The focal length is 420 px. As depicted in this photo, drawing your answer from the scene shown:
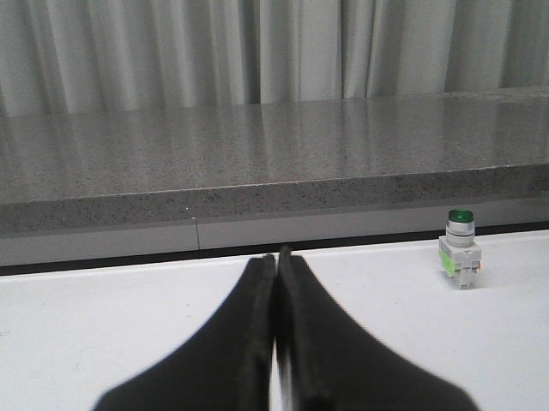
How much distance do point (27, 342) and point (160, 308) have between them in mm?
125

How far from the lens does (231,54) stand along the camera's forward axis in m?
1.052

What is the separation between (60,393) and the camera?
1.129 feet

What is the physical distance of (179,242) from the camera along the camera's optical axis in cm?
53.8

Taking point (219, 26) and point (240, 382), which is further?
point (219, 26)

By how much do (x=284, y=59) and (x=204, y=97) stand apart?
0.228 m

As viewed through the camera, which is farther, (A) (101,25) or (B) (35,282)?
(A) (101,25)

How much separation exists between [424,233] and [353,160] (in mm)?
133

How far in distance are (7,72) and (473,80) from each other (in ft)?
3.961

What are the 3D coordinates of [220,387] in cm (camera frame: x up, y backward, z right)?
(-2.9, -6.1, -0.8)

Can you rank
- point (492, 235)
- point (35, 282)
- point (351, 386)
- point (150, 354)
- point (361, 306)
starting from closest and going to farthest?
point (351, 386)
point (150, 354)
point (361, 306)
point (35, 282)
point (492, 235)

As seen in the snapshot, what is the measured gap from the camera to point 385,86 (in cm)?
113.0

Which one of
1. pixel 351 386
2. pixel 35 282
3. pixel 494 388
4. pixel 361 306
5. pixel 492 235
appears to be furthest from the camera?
pixel 492 235

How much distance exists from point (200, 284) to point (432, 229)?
308 millimetres

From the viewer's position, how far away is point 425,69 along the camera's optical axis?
113.9 centimetres

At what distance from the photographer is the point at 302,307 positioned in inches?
3.48

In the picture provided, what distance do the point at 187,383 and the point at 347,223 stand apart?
495mm

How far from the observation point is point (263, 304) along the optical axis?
0.093 m

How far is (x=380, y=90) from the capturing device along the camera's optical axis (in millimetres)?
1123

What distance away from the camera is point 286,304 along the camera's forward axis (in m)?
0.099

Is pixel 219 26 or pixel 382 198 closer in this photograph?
pixel 382 198

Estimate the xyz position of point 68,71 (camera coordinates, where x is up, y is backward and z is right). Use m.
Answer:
(0.281, -1.033, -0.504)

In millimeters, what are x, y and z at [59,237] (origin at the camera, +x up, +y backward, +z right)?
(-63, -518, -263)
